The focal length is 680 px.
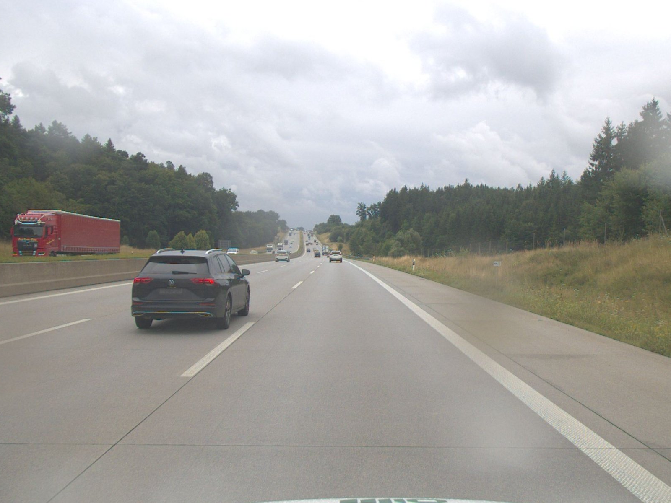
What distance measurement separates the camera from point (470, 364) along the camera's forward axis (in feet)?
30.1

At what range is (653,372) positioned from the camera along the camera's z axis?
8618 millimetres

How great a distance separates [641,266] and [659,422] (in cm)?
2112

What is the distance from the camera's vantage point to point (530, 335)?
12424 millimetres

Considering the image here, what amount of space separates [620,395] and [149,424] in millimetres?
4882

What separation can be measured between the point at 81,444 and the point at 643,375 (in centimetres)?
662

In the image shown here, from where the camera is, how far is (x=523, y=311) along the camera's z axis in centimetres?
1740

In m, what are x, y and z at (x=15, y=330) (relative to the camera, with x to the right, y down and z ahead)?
(-5.87, 1.38, 12.63)

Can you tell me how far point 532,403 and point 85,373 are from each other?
5316mm

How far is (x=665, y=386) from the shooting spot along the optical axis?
7760 millimetres

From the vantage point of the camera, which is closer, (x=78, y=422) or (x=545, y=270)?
(x=78, y=422)

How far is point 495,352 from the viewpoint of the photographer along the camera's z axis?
10.3m

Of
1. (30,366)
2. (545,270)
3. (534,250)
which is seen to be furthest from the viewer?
(534,250)

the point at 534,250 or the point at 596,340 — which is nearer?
the point at 596,340

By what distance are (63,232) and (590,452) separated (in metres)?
55.0

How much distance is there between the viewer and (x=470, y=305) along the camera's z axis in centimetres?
1925

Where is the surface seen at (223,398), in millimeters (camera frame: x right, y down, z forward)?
(-1147, 1442, 6998)

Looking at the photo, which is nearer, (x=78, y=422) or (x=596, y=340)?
(x=78, y=422)

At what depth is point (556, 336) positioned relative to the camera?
12.2 m

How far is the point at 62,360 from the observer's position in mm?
9264

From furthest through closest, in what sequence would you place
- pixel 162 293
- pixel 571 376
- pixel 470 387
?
pixel 162 293 > pixel 571 376 > pixel 470 387

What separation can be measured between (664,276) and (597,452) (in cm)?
1867

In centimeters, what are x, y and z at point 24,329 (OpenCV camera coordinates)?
(-575, 138, 1273)
